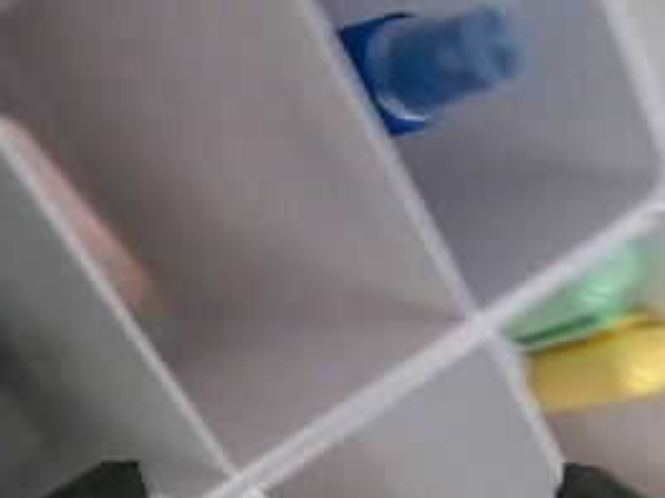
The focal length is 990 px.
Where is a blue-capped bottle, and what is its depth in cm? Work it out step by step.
Pixel: (420, 64)
Endpoints: (365, 87), (514, 13)
Apparent size = sqrt((514 - 365)**2 + (87 - 13)**2) = 166 px
Actual size ~ 3.0 cm
Distance = focal length * actual size / apparent size = 990 * 3.0 / 166 = 17.9 cm
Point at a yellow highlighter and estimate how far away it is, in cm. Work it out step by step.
Pixel: (633, 360)
Endpoints: (593, 336), (620, 401)
Apparent size = sqrt((620 - 593)**2 + (401 - 336)**2) = 70 px
Actual size ~ 1.6 cm
Distance = focal length * actual size / apparent size = 990 * 1.6 / 70 = 22.6 cm
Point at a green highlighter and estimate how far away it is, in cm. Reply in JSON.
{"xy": [595, 299], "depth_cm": 21.1}
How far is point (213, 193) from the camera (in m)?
0.220
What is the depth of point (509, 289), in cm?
19.5
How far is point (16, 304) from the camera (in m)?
0.196
